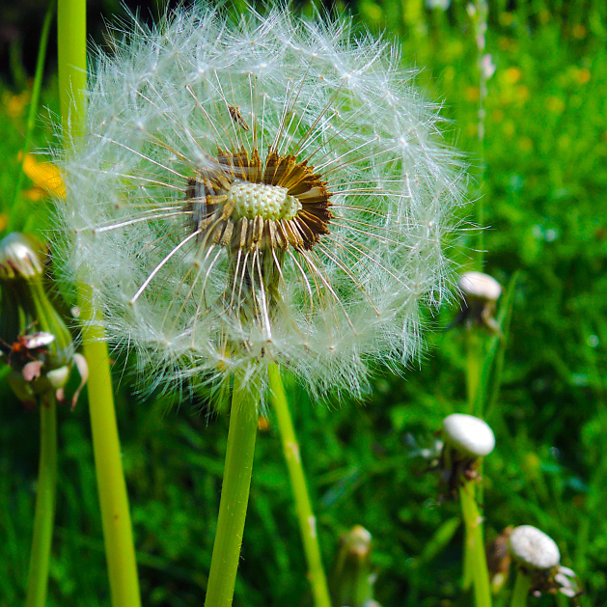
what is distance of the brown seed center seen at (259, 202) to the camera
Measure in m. It's 0.121 metres away.
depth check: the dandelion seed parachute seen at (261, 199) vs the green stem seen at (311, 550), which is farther That's the green stem.
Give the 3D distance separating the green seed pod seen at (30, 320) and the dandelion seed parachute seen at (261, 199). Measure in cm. My estimate is 3.3 centimetres.
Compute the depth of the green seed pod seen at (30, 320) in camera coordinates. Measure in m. About 0.127 metres from the camera.
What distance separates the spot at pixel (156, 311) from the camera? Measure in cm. It's about 12.6 centimetres away.
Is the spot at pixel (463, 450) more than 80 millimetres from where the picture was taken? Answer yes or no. yes
